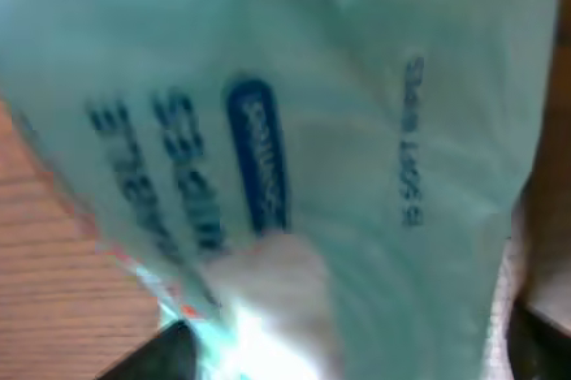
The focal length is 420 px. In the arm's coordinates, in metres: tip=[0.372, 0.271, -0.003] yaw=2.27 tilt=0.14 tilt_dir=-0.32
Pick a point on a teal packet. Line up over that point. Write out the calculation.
Teal packet: at (320, 159)
Spot straight below the gripper: (339, 351)
Error right in the picture ≈ -0.003 m
Error up in the picture ≈ 0.049 m
Picture right, in the arm's axes = (cos(yaw), sin(yaw)) = (cos(2.27), sin(2.27)) = (-0.644, 0.765)
Picture up, in the arm's axes = (-sin(yaw), cos(yaw)) = (-0.765, -0.644)
Move = error right × picture right + error up × picture up = -0.003 × (-0.644, 0.765) + 0.049 × (-0.765, -0.644) = (-0.036, -0.034) m
New position = tip + move = (0.372, 0.271) + (-0.036, -0.034) = (0.336, 0.237) m
Distance to move = √((-0.036)² + (-0.034)²) = 0.050 m
Already lined up (within 0.02 m)? 0.050 ≥ 0.02, so no
